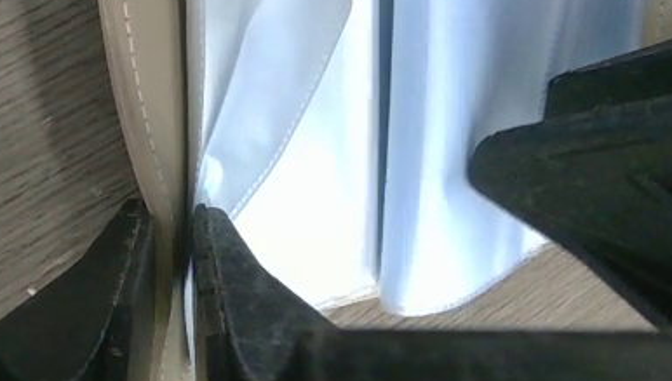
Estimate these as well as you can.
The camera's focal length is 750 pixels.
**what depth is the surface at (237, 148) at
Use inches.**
5.8 in

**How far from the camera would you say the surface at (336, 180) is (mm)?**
173 mm

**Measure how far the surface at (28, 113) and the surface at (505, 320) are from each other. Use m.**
0.150 m

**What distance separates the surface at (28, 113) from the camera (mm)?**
136 mm

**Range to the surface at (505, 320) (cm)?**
23.0 cm

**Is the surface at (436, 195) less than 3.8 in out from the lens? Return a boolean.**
false

